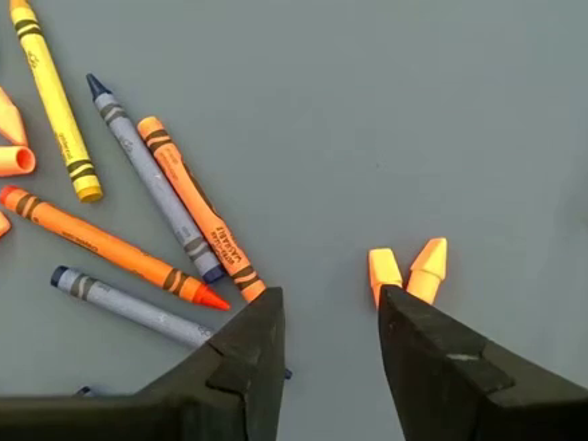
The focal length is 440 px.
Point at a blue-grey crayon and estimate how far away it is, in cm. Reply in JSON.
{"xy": [113, 114], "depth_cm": 16.5}
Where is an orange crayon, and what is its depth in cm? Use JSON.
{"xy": [18, 200], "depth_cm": 15.7}
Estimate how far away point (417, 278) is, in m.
0.156
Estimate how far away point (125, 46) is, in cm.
17.2
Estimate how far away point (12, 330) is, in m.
0.157
